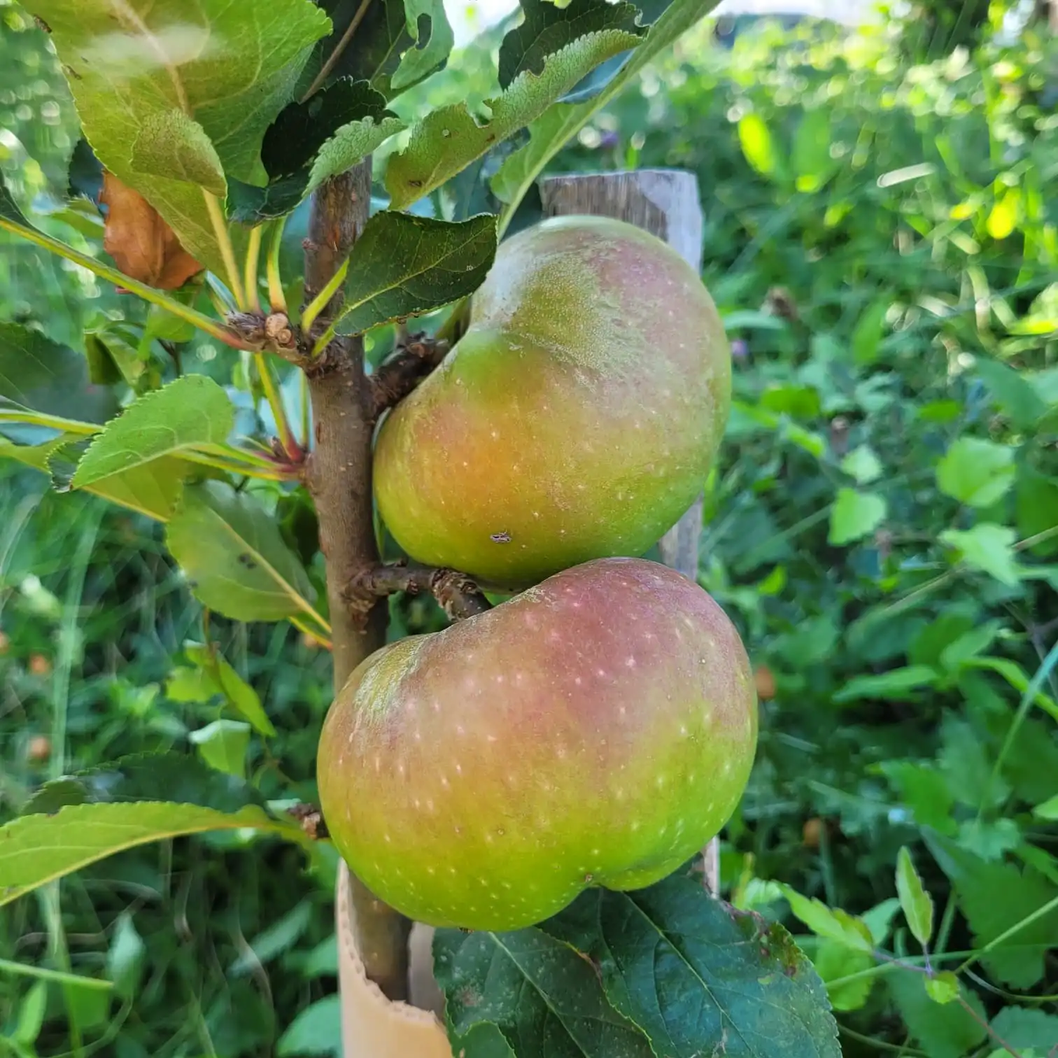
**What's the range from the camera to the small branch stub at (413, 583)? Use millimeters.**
271 mm

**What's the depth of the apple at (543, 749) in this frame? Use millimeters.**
227 mm

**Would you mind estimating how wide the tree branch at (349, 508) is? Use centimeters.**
1.1 cm

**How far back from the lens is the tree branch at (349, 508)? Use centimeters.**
27.7 cm

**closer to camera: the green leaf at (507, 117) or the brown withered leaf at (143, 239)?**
The green leaf

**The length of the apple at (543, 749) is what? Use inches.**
3.2 in

